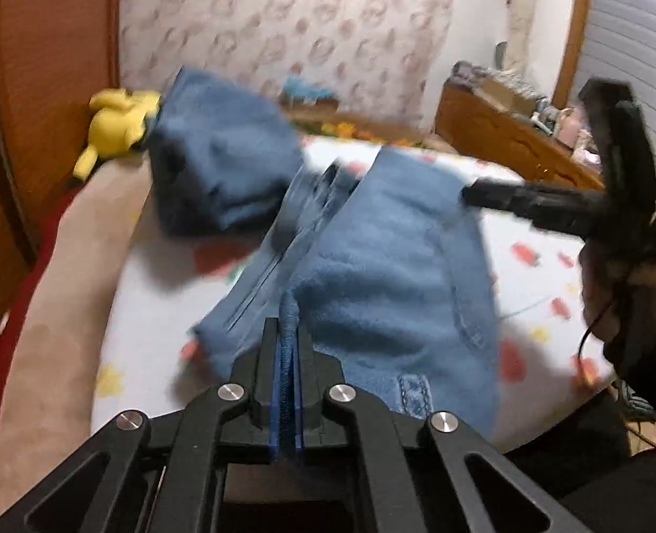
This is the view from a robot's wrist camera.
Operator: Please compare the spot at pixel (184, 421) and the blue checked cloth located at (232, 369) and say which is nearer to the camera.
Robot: I can't tell, because I don't see any blue checked cloth.
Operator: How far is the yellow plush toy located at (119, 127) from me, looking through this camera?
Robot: Around 0.740 m.
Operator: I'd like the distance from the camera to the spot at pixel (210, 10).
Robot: Around 1.500 m.
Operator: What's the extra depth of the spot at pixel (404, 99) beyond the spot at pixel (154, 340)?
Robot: Around 1.931 m.
